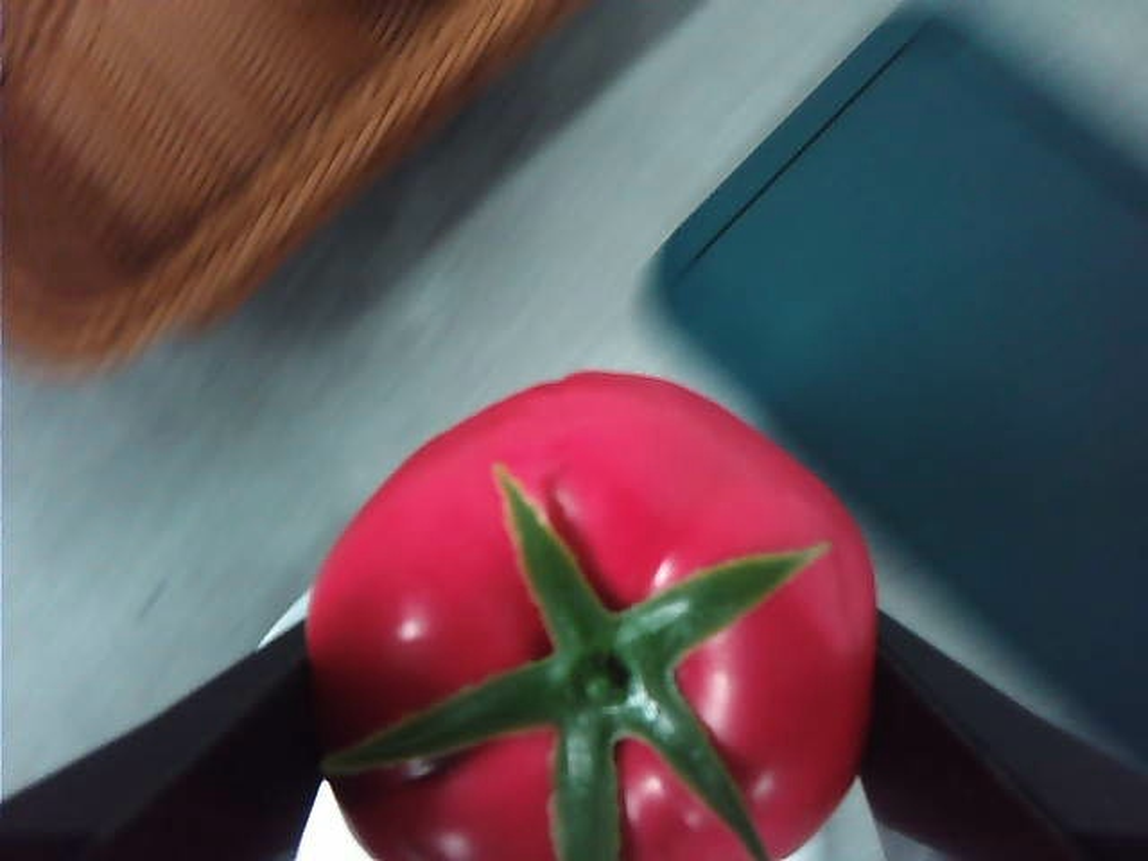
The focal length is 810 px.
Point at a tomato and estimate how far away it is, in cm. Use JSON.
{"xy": [592, 626], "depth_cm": 8.4}
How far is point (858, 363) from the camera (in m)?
0.269
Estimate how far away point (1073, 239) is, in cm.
27.2
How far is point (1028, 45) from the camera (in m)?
0.286
